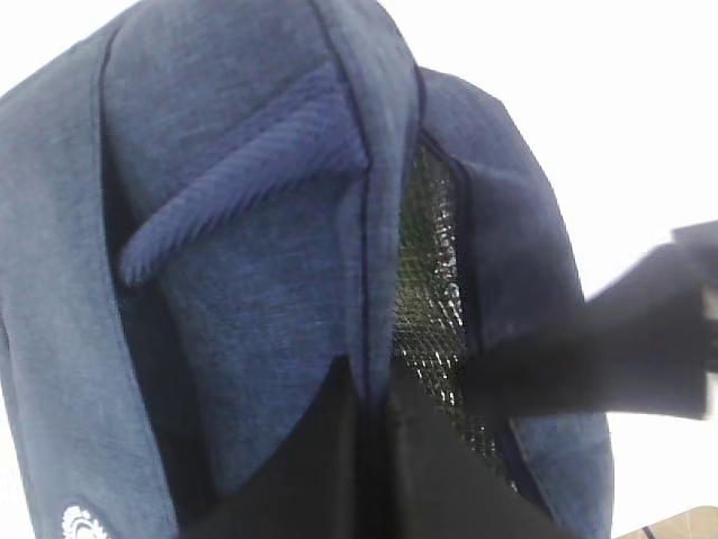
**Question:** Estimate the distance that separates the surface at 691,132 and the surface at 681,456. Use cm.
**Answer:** about 19.0 cm

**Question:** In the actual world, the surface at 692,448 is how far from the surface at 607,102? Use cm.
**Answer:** about 20.8 cm

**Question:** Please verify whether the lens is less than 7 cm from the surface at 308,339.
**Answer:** no

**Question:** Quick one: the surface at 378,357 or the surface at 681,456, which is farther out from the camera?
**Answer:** the surface at 681,456

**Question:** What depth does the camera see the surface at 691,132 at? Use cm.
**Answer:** about 32.0 cm

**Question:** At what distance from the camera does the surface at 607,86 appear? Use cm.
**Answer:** about 30.5 cm

